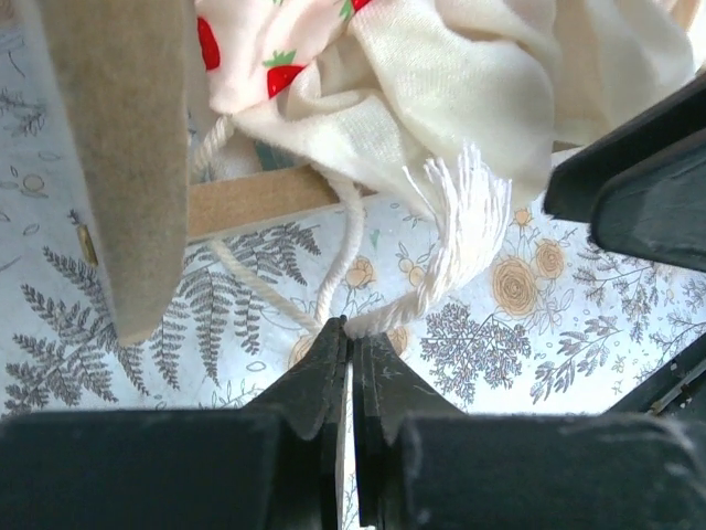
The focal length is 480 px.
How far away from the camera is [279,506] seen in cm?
3.7

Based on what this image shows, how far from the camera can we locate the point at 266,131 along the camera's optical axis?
0.12 metres

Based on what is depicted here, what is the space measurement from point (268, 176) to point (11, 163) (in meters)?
0.15

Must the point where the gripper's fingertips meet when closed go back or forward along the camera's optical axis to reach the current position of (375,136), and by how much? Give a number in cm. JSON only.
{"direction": "back", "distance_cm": 2.1}

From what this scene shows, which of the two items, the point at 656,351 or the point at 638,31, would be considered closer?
the point at 638,31

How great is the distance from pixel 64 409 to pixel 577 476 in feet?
0.72

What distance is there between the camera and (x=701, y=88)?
0.11 m

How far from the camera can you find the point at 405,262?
0.934ft

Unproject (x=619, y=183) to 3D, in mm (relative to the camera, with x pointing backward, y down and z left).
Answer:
(-95, -17, -55)

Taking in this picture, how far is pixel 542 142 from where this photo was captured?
0.15m

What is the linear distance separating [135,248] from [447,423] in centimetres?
5.6

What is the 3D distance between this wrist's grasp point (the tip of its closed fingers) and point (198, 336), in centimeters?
10.8

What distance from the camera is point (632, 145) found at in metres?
0.12

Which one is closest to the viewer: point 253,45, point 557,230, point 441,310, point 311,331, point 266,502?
point 266,502

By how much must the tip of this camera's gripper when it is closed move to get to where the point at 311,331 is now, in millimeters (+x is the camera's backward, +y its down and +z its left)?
(-101, 15, 23)

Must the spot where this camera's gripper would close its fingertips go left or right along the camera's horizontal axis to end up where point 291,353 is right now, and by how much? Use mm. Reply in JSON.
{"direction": "left", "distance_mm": 33}

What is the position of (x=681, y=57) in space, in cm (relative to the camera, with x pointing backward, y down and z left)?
(-15.9, -7.1, -11.2)

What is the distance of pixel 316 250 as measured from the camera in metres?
0.26

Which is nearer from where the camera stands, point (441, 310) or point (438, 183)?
point (438, 183)

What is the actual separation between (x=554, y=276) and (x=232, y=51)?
0.28 metres

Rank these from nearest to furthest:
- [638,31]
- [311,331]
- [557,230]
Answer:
[638,31] < [311,331] < [557,230]

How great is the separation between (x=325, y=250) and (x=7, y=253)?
14.5 centimetres

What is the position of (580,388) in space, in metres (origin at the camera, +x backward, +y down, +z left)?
(-0.324, 0.086, -0.159)

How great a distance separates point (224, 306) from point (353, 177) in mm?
133

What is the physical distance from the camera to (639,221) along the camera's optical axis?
0.09 metres

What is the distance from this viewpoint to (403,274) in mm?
282

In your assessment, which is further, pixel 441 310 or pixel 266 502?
pixel 441 310
